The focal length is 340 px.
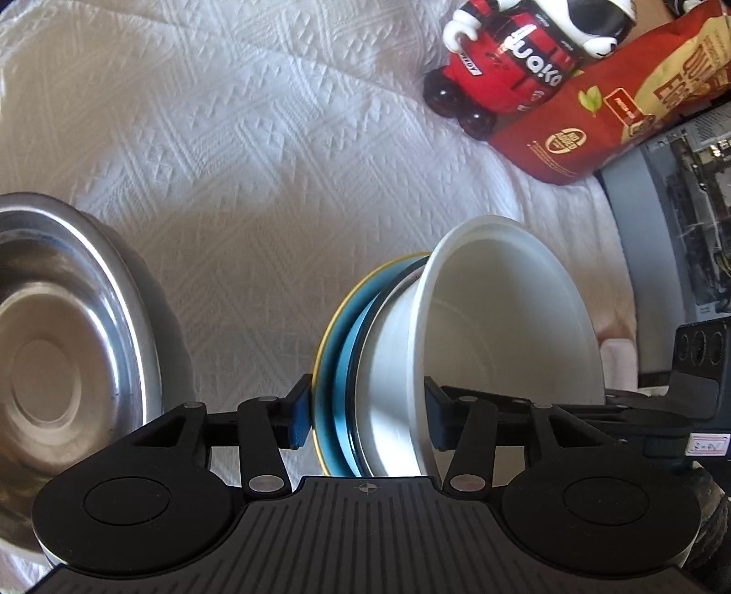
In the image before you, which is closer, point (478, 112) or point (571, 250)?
point (478, 112)

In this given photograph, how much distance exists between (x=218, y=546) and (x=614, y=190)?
571mm

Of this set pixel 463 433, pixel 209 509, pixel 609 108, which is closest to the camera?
pixel 209 509

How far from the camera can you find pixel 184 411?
83 millimetres

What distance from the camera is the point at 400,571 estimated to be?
0.128ft

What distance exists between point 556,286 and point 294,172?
17.8cm

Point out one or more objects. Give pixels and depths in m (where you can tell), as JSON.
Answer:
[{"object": "steel bowl", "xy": [69, 342]}, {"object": "red snack pouch", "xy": [594, 123], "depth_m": 0.243}, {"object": "white bowl", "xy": [503, 320], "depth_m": 0.178}, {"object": "open computer case", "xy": [685, 205]}]

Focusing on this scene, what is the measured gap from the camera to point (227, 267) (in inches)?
7.54

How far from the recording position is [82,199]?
151 millimetres

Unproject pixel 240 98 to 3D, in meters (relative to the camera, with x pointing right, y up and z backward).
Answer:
(-0.092, 0.148, -0.207)

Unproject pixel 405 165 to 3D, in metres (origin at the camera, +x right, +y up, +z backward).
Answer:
(0.033, 0.112, -0.266)

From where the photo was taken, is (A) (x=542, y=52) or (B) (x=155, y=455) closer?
(B) (x=155, y=455)

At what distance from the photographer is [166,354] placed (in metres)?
0.17

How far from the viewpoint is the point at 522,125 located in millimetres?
287

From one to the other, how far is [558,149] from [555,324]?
23.9cm

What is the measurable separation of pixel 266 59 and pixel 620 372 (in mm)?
498

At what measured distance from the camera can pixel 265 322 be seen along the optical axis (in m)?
0.20

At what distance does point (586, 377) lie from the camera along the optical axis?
152 millimetres
